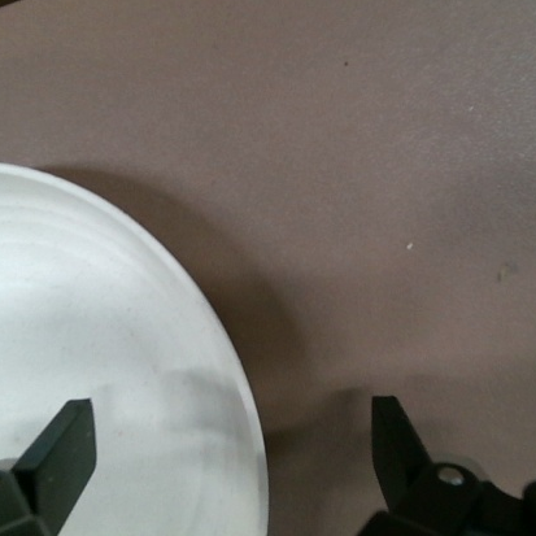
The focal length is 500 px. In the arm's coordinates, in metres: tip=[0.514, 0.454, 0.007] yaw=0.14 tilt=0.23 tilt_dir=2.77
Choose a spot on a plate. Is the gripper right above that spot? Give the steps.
Plate: pixel (17, 328)
Where the gripper would land: (233, 409)
Error right in the picture: about -0.082 m
Error up in the picture: about 0.024 m
Picture right, in the arm's axes = (cos(yaw), sin(yaw)) = (cos(0.14), sin(0.14)) = (0.990, 0.140)
Picture up, in the arm's axes = (-sin(yaw), cos(yaw)) = (-0.140, 0.990)
Move = error right * picture right + error up * picture up = -0.082 * (0.990, 0.140) + 0.024 * (-0.140, 0.990) = (-0.085, 0.012) m
Target = tip + move = (0.514, 0.454) + (-0.085, 0.012) = (0.429, 0.466) m
Distance to move = sqrt((-0.085)^2 + 0.012^2) = 0.086 m
Lined up (within 0.02 m)? 0.086 >= 0.02, so no
